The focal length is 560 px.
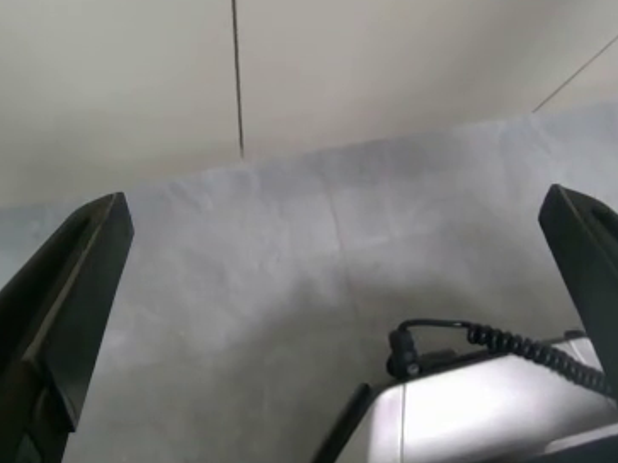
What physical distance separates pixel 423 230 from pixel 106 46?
50.6cm

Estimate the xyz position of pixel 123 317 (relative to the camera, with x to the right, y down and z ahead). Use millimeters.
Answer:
(-229, 106, 682)

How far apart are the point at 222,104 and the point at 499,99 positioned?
34.4 cm

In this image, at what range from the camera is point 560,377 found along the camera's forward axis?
0.509 metres

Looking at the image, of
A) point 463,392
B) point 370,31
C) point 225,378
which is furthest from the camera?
point 225,378

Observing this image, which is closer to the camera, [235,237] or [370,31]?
[370,31]

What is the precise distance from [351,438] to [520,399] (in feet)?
0.520

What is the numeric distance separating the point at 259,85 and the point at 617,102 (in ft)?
2.068

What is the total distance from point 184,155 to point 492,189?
44.4 centimetres

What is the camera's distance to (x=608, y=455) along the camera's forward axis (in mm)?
540

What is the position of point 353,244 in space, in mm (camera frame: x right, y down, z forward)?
(56, 17, 737)

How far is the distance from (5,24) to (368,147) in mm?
531

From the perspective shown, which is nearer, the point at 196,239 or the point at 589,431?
the point at 589,431

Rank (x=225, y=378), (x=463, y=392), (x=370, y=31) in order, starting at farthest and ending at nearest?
(x=225, y=378) → (x=463, y=392) → (x=370, y=31)

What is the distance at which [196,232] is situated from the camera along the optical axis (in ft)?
2.334

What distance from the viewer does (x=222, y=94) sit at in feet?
1.468

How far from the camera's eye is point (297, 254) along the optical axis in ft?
2.376

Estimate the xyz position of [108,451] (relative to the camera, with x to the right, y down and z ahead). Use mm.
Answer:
(-235, 258, 644)

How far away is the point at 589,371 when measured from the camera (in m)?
0.511

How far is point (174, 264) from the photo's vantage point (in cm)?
69.9

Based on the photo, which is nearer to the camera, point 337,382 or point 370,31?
point 370,31

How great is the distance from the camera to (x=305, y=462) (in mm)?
674

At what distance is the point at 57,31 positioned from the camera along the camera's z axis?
0.318 metres
